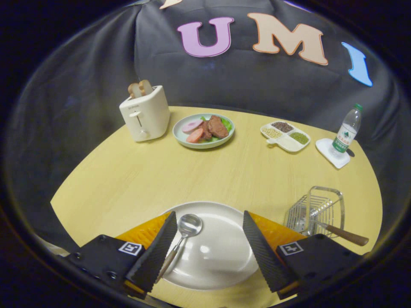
measured depth of the white plate at (217,253) ... 18.1 centimeters
the white toaster at (144,114) depth (from camera) ... 39.2 centimeters
farther target (the spoon at (183,235), point (249,64)) ... point (249,64)
point (267,230) distance to camera ... 9.4 centimeters
